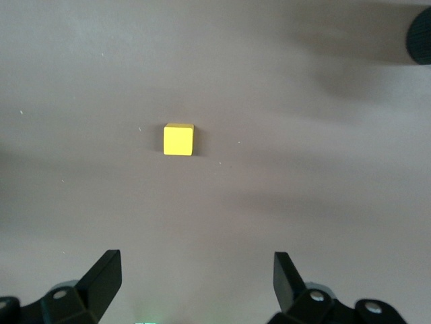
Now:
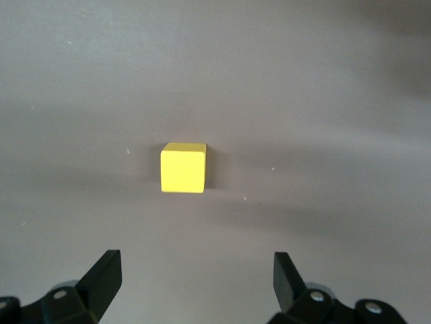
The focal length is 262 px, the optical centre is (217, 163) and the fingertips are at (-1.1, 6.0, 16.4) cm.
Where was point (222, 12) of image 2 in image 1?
[203, 35]
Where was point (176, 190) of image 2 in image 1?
[173, 153]
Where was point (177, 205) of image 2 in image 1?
[173, 166]
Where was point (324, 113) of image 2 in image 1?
[273, 105]
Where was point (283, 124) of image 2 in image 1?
[246, 112]
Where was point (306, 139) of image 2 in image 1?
[262, 122]
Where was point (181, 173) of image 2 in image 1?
[177, 142]
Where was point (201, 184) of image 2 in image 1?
[189, 149]
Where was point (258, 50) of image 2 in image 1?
[228, 62]
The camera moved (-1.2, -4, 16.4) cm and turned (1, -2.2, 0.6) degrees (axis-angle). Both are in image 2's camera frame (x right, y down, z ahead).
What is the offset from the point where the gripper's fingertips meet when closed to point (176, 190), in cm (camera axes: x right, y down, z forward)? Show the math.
Same point in image 1: (173, 153)
Lens distortion: small
Without the rotation = (173, 153) rotated by (-1, 2.2, -0.6) degrees = (183, 158)
Parallax in y = 158 − 190 = -32 px
Pixels from centre = 158 − 163 = -5 px
Depth = (focal length × move down − pixels from centre × move ahead) / parallax = (262 × (-4) − (-5) × 16.4) / (-32) = (-1048 − (-82)) / (-32) = -966 / (-32) = 30.2 cm
Right of the camera = (x − centre x) × depth / focal length = (176 − 217) × 30.2 / 262 = -4.7 cm
Down from the camera = (y − centre y) × depth / focal length = (190 − 163) × 30.2 / 262 = 3.1 cm
Offset = (right, down, depth) − fingertips = (-4.7, 3.1, 30.2) − (-1.1, 6.0, 16.4) = (-3.6, -2.9, 13.8) cm
Is that point where the fingertips would close? no
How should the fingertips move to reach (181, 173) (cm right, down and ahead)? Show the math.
Same point in image 1: (177, 142)
Lens distortion: small
Without the rotation = (177, 142) rotated by (-1, 2.2, -0.6) degrees = (187, 147)
Parallax in y = 147 − 173 = -26 px
Pixels from centre = 147 − 163 = -16 px
Depth = (focal length × move down − pixels from centre × move ahead) / parallax = (262 × (-4) − (-16) × 16.4) / (-26) = (-1048 − (-262.4)) / (-26) = -785.6 / (-26) = 30.2 cm
Right of the camera ≈ -4.1 cm
Down from the camera ≈ 1.3 cm
Offset = (right, down, depth) − fingertips = (-4.1, 1.3, 30.2) − (-1.1, 6.0, 16.4) = (-3.0, -4.7, 13.8) cm
Is that point where the fingertips would close? no
